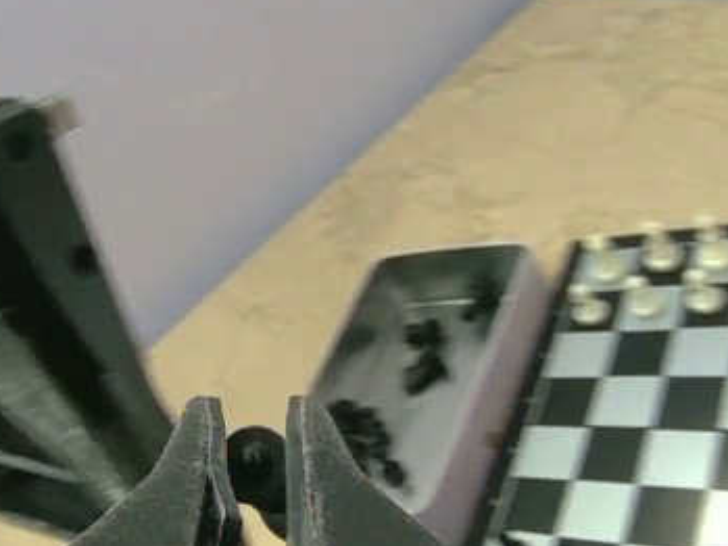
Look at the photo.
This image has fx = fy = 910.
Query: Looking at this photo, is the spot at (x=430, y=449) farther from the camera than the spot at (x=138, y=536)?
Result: yes
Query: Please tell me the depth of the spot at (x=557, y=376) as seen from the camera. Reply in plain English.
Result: Depth: 50.4 centimeters.
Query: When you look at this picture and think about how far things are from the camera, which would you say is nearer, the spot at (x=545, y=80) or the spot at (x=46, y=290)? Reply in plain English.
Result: Looks like the spot at (x=46, y=290).
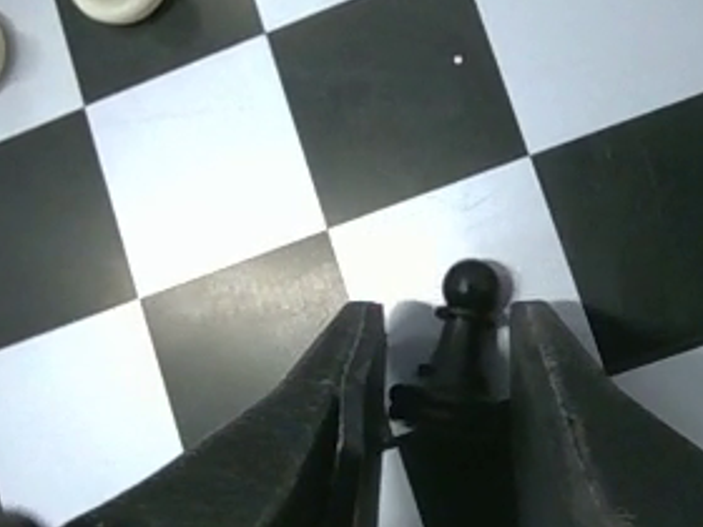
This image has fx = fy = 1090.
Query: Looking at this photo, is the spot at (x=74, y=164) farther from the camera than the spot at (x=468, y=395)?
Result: yes
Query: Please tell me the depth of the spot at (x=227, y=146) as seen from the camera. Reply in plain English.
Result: Depth: 16.6 centimeters.
